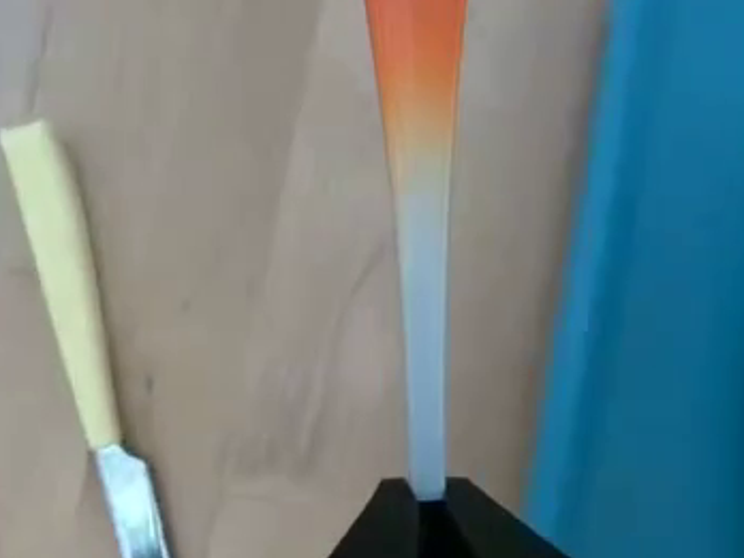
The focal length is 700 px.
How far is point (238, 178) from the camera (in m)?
0.229
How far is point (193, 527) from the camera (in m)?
0.225
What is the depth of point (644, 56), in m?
0.212
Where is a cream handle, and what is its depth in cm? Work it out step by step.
Position in the image: (37, 161)
Edge pixels: (28, 125), (116, 442)
Apparent span = √((116 − 28)² + (442 − 125)²) = 329 px
Physical span ≈ 11.2 cm
Depth = focal length × physical span / apparent span = 700 × 11.2 / 329 = 23.8 cm
